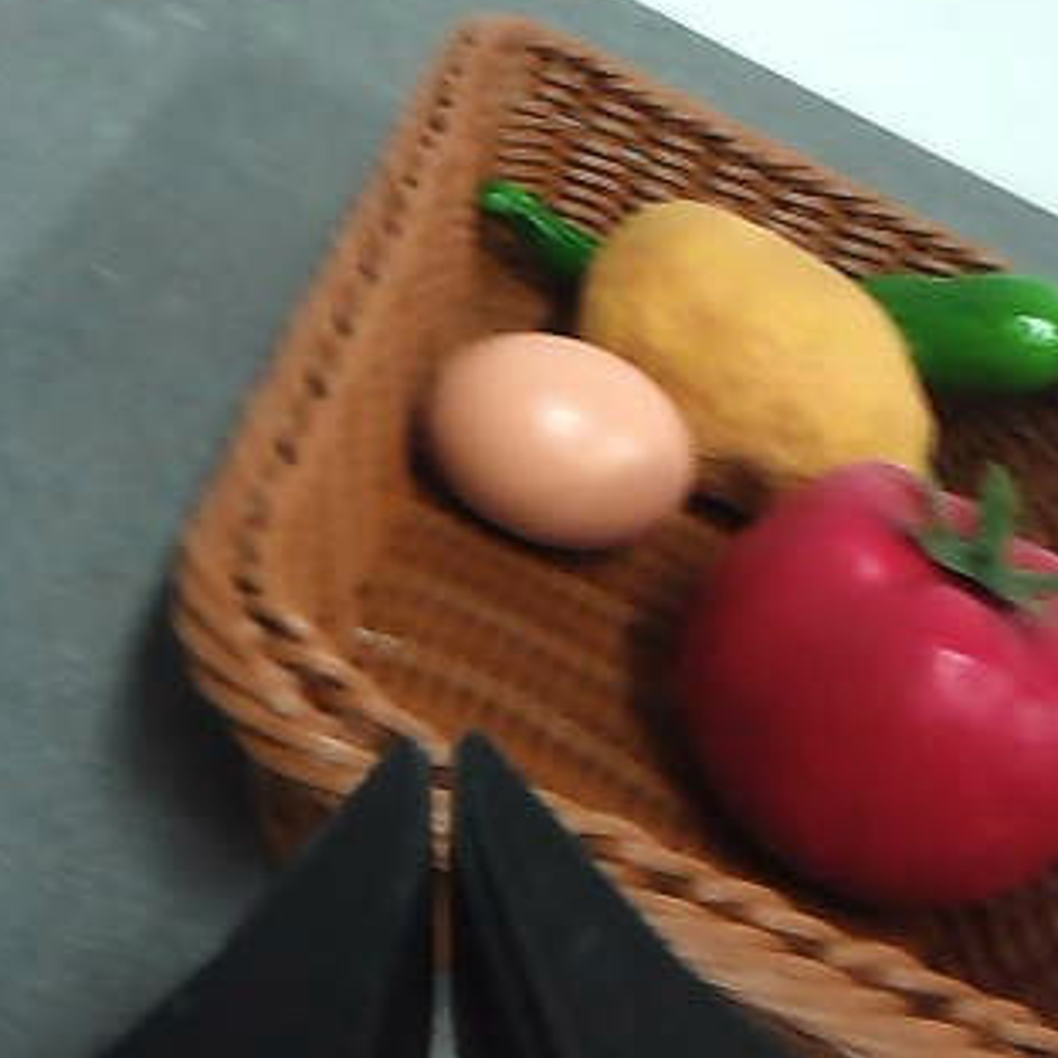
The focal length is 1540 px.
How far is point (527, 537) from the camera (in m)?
0.322
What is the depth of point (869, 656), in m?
0.256
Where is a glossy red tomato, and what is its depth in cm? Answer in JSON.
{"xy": [913, 690], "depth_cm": 25.2}
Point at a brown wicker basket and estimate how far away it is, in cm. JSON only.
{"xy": [347, 581], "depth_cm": 29.0}
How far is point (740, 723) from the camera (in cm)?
27.1
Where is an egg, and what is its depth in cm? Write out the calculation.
Pixel: (561, 439)
Edge pixels: (425, 399), (692, 488)
Size in pixels = √((692 − 425)² + (488 − 399)²) = 281 px
Physical size ≈ 6.1 cm
Distance = focal length × physical size ÷ size in pixels = 1540 × 6.1 ÷ 281 = 33.4 cm
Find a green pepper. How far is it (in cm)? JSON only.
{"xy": [988, 327], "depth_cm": 39.7}
